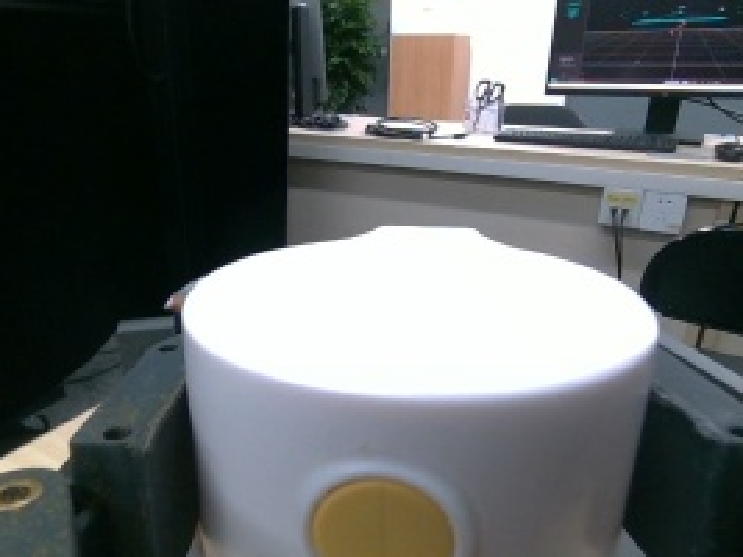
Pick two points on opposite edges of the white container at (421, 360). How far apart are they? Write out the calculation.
Actual span: about 5.3 cm
Edges: (198, 448), (633, 448)
Apparent span = 633 - 198 = 435 px
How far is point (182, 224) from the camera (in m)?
1.561
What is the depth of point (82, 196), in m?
1.409
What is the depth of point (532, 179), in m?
1.471
